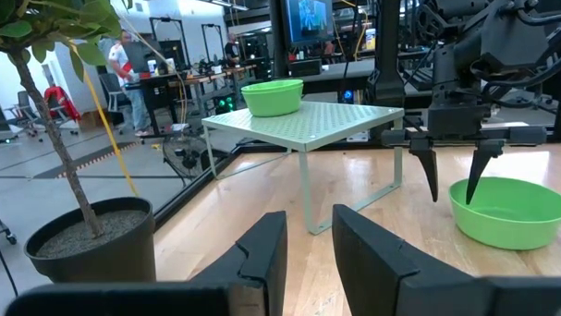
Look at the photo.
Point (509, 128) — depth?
Approximately 35.1 centimeters
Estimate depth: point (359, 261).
Approximately 7.7 centimeters
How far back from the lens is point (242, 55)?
Approximately 438.3 centimeters
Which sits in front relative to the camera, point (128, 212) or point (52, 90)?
Point (128, 212)
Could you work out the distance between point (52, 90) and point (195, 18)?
Approximately 279.2 centimeters
